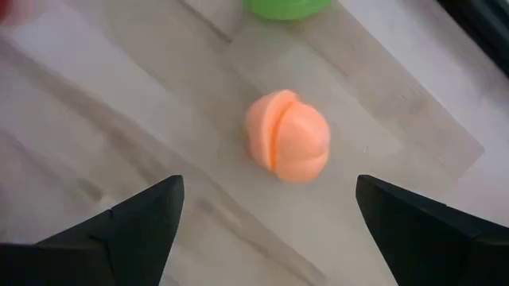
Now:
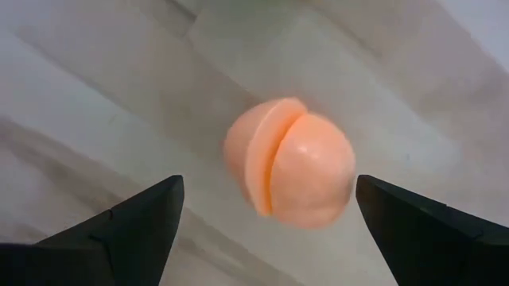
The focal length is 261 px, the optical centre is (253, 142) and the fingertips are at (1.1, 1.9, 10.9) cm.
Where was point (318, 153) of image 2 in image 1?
[306, 124]
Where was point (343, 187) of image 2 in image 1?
[323, 146]
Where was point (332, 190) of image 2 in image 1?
[315, 149]
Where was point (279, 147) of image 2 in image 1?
[281, 120]
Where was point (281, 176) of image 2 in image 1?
[282, 138]
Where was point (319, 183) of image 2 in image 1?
[307, 143]
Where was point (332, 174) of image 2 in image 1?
[314, 139]
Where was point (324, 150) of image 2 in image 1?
[310, 123]
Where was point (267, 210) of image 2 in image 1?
[271, 163]
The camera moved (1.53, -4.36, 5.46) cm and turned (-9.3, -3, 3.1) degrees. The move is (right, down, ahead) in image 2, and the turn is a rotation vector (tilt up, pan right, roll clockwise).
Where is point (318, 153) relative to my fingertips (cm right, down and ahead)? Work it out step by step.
In image 1: (306, 124)
Lens distortion: small
With the camera's turn undone = (306, 124) rotated by (9.3, 3, -3.1) degrees = (320, 77)
Disparity in y = 77 − 153 = -76 px
Pixels from centre = 77 − 142 = -65 px
Depth = (focal length × move down − pixels from centre × move ahead) / disparity = (261 × (-4.36) − (-65) × 5.46) / (-76) = (-1137.96 − (-354.9)) / (-76) = -783.06 / (-76) = 10.3 cm
Right of the camera = (x − centre x) × depth / focal length = (318 − 253) × 10.3 / 261 = 2.6 cm
Down from the camera = (y − centre y) × depth / focal length = (153 − 142) × 10.3 / 261 = 0.4 cm
From the fingertips = (right, down, depth) − fingertips = (2.6, 0.4, 10.3) − (1.1, 1.9, 10.9) = (1.5, -1.5, -0.6) cm
Is that point where the fingertips would close? maybe
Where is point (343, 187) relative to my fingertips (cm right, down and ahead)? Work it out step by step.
In image 1: (323, 146)
Lens distortion: small
With the camera's turn undone = (323, 146) rotated by (9.3, 3, -3.1) degrees = (338, 99)
Disparity in y = 99 − 187 = -88 px
Pixels from centre = 99 − 142 = -43 px
Depth = (focal length × move down − pixels from centre × move ahead) / disparity = (261 × (-4.36) − (-43) × 5.46) / (-88) = (-1137.96 − (-234.78)) / (-88) = -903.18 / (-88) = 10.3 cm
Right of the camera = (x − centre x) × depth / focal length = (343 − 253) × 10.3 / 261 = 3.6 cm
Down from the camera = (y − centre y) × depth / focal length = (187 − 142) × 10.3 / 261 = 1.8 cm
From the fingertips = (right, down, depth) − fingertips = (3.6, 1.8, 10.3) − (1.1, 1.9, 10.9) = (2.5, -0.1, -0.6) cm
Is that point where the fingertips would close? maybe
